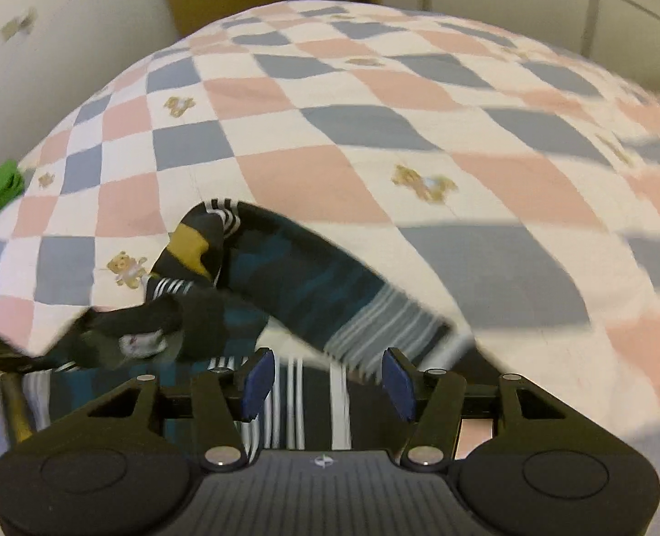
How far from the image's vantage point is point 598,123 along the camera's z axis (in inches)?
16.90

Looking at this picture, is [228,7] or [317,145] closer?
[317,145]

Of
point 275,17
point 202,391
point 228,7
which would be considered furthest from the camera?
point 228,7

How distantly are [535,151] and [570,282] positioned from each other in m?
0.204

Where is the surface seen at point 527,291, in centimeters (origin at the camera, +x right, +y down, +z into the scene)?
(18.6, 2.1, 28.3)

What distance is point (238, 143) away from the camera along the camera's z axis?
1.521 feet

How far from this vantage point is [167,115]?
1.786 feet

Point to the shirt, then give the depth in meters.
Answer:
(309, 288), 0.298 meters

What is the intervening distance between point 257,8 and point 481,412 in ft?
4.619

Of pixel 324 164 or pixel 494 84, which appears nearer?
pixel 324 164

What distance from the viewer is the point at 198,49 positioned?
0.698m

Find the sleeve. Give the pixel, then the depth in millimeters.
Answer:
(374, 325), 271 millimeters

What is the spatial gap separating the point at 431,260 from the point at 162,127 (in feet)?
1.701

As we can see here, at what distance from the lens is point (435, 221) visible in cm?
34.1

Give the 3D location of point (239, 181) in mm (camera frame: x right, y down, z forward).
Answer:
(-113, -110, 411)

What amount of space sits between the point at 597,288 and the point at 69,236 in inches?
27.62

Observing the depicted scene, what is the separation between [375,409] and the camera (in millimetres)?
225

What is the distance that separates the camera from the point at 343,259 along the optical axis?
306mm

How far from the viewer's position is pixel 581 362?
239 mm
